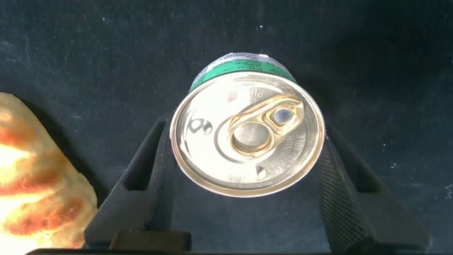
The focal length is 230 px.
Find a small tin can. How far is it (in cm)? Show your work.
Position in the image: (248, 127)
Edge pixels: (194, 181), (294, 81)
Apparent size = sqrt((294 - 194)**2 + (181 - 81)**2) = 141 px
True size ~ 6.5 cm
Depth = focal length * true size / apparent size = 230 * 6.5 / 141 = 10.6 cm
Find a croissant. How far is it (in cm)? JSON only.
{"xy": [47, 195], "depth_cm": 14.0}
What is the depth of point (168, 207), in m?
0.098
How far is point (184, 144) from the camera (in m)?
0.108
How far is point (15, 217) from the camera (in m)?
0.131
